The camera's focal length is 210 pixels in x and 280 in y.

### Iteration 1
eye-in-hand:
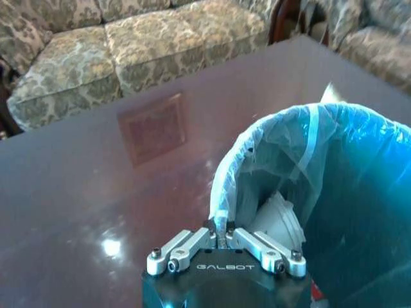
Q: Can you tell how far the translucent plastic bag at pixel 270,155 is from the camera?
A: 302mm

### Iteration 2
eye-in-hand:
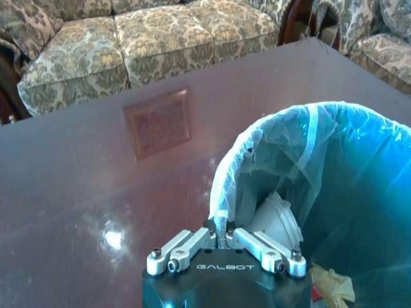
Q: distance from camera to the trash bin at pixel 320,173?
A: 300mm
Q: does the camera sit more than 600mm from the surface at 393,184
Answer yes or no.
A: no
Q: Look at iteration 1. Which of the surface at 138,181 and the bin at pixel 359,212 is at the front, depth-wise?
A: the bin at pixel 359,212
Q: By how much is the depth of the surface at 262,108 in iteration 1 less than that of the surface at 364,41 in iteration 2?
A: 499mm
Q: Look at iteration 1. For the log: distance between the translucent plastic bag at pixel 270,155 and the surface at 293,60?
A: 905mm
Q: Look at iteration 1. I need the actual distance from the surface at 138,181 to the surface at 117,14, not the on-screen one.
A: 1294mm
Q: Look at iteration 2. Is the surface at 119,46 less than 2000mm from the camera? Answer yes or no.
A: yes
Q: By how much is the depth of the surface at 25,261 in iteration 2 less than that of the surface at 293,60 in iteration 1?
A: 581mm
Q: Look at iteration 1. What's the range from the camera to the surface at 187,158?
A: 683mm
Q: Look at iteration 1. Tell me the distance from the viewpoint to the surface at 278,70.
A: 1002mm
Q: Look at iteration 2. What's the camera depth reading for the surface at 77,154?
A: 676mm
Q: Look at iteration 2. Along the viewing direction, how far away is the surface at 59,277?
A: 454mm
